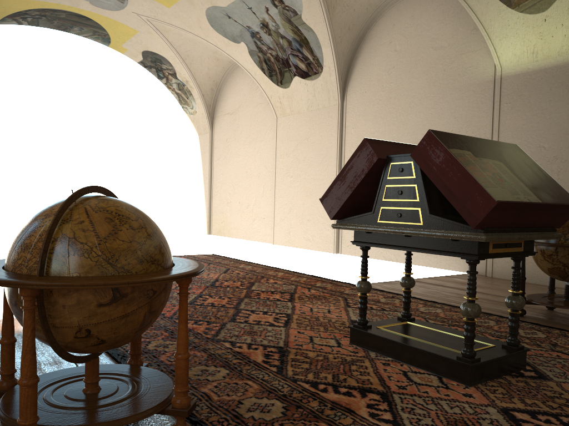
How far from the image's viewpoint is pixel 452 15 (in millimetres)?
10856

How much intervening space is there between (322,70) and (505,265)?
285 inches

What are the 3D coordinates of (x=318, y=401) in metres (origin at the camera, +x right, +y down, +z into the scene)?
(0.23, 1.22, 3.36)

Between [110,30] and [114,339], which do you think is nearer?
[114,339]

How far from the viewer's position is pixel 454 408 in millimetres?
3301

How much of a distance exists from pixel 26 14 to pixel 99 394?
17327 millimetres

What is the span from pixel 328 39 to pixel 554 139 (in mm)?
6262

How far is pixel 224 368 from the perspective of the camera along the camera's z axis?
3.98 meters

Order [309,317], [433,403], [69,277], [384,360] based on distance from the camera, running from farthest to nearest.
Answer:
[309,317]
[384,360]
[433,403]
[69,277]

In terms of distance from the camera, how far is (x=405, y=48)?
1193cm

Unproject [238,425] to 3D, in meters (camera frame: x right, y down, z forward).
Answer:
(-0.28, 1.22, 2.96)

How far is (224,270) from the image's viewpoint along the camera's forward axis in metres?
9.61

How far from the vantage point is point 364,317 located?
473cm

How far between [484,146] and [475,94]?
7096mm

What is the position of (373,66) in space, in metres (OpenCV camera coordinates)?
(2.32, -4.06, 12.80)

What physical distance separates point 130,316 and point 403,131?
10.4m

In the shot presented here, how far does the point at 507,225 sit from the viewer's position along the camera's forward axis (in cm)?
366

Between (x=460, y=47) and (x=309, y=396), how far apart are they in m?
9.54

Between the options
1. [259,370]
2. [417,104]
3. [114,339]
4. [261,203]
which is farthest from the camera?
[261,203]

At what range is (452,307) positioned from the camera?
21.9 ft

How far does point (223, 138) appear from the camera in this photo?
63.6 ft

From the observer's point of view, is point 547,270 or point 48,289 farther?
point 547,270
